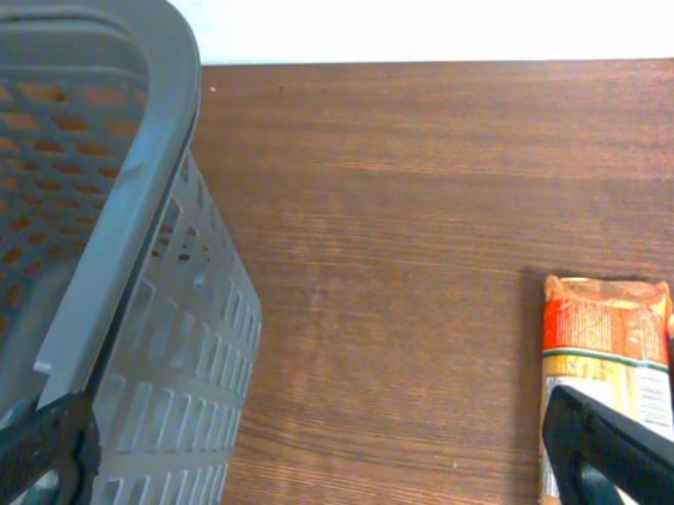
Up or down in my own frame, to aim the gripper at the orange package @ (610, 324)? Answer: down
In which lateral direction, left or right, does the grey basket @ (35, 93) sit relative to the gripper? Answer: left
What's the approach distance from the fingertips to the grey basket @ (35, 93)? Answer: 17.9 cm
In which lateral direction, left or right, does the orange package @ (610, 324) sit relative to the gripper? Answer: right
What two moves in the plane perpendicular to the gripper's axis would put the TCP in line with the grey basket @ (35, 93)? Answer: left: 15.1 cm / up: 4.4 cm
